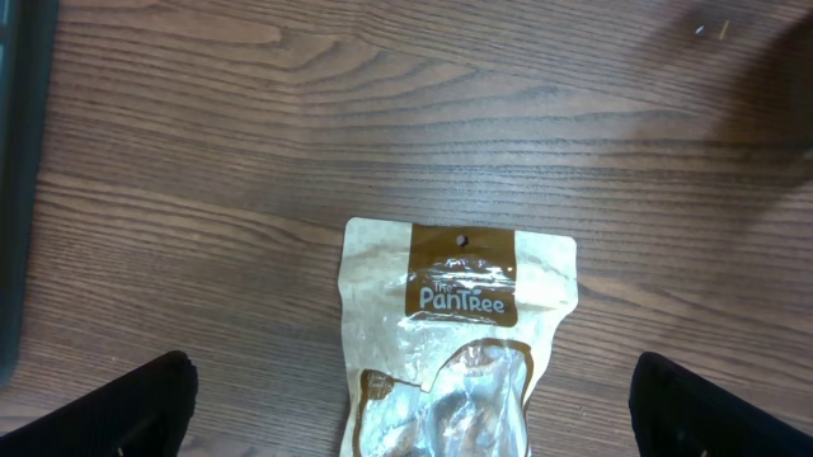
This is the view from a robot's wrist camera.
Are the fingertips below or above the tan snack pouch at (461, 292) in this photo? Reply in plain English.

The fingertips appear below the tan snack pouch at (461, 292) in the photo.

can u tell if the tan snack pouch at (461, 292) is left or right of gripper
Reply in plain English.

Right for the tan snack pouch at (461, 292).

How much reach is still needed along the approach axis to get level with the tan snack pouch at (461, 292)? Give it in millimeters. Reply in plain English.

145 millimeters ahead.

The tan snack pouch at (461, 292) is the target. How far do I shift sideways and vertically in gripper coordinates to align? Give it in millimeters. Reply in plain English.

It's 34 millimeters right and 78 millimeters down in the gripper's frame.

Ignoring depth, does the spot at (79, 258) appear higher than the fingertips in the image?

Yes.

